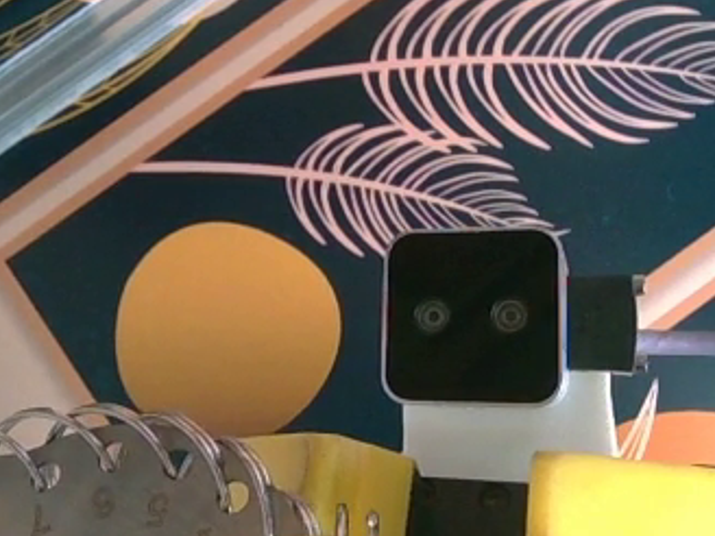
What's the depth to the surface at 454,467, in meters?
About 0.195 meters.
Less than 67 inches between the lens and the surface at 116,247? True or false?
True.
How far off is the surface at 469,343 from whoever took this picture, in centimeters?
About 20.2 centimeters.
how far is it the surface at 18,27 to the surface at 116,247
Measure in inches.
About 7.2 inches.
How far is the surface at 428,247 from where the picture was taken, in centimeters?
About 21.0 centimeters.
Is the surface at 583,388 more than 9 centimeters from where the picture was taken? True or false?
True.
